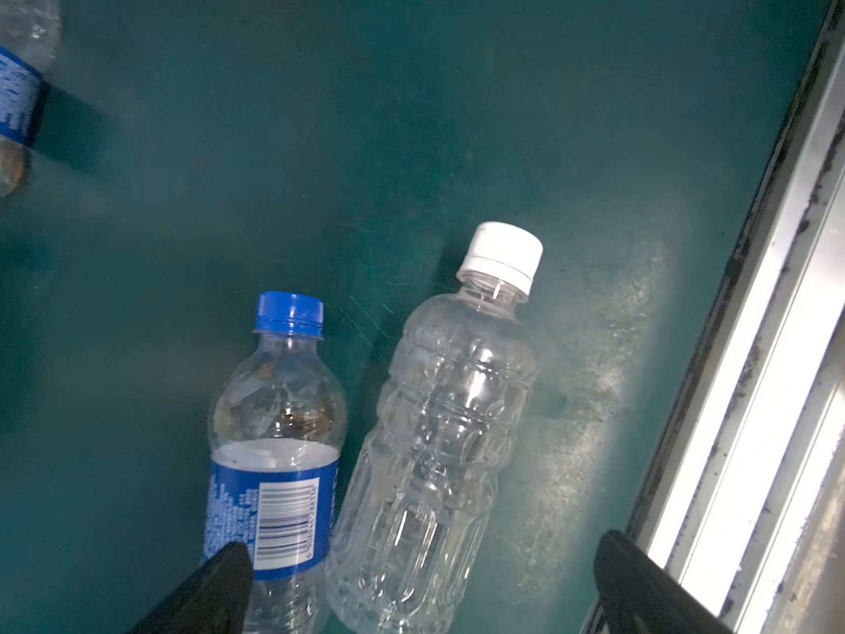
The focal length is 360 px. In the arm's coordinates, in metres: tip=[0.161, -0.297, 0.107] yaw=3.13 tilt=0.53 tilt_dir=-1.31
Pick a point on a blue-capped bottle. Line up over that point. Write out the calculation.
Blue-capped bottle: pixel (3, 52)
Going straight down, the gripper lands at: (428, 505)
Offset right in the image ≈ -0.215 m
Offset up in the image ≈ 0.196 m
Image right, in the arm's axes = (cos(yaw), sin(yaw)) = (cos(3.13), sin(3.13)) = (-1.000, 0.012)
Image up, in the arm's axes = (-sin(yaw), cos(yaw)) = (-0.012, -1.000)
Move = offset right × image right + offset up × image up = -0.215 × (-1.000, 0.012) + 0.196 × (-0.012, -1.000) = (0.213, -0.199) m
Goal = tip + move = (0.161, -0.297) + (0.213, -0.199) = (0.374, -0.496) m
Length of the move = √(0.213² + (-0.199)²) = 0.291 m
Lined up to begin with (within 0.02 m)? 0.291 ≥ 0.02, so no
